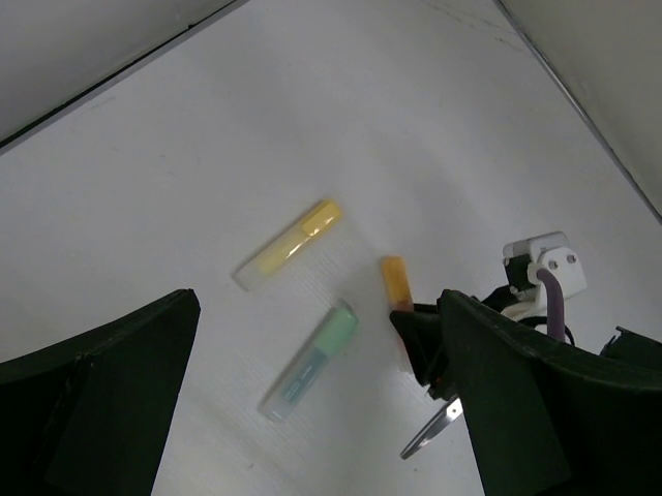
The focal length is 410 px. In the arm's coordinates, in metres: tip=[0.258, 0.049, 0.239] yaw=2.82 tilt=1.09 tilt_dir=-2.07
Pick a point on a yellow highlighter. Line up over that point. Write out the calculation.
Yellow highlighter: at (316, 222)
Where the gripper would land: (244, 313)
Gap right in the picture ≈ 0.062 m
Gap up in the picture ≈ 0.086 m
Picture right, in the arm's axes = (cos(yaw), sin(yaw)) = (cos(2.82), sin(2.82)) = (-0.949, 0.316)
Picture up, in the arm's axes = (-sin(yaw), cos(yaw)) = (-0.316, -0.949)
Move = gap right × picture right + gap up × picture up = 0.062 × (-0.949, 0.316) + 0.086 × (-0.316, -0.949) = (-0.086, -0.062) m
Goal = tip + move = (0.258, 0.049) + (-0.086, -0.062) = (0.172, -0.013) m
Length of the move = √((-0.086)² + (-0.062)²) = 0.106 m
Lined up before the move (within 0.02 m)? 0.106 ≥ 0.02, so no
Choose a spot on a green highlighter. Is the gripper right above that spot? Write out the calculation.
Green highlighter: at (338, 324)
Where the gripper would land: (244, 313)
Gap right in the picture ≈ 0.085 m
Gap up in the picture ≈ -0.010 m
Picture right, in the arm's axes = (cos(yaw), sin(yaw)) = (cos(2.82), sin(2.82)) = (-0.949, 0.316)
Picture up, in the arm's axes = (-sin(yaw), cos(yaw)) = (-0.316, -0.949)
Move = gap right × picture right + gap up × picture up = 0.085 × (-0.949, 0.316) + (-0.010) × (-0.316, -0.949) = (-0.078, 0.036) m
Goal = tip + move = (0.258, 0.049) + (-0.078, 0.036) = (0.180, 0.085) m
Length of the move = √((-0.078)² + 0.036²) = 0.086 m
Lined up (within 0.02 m)? 0.086 ≥ 0.02, so no
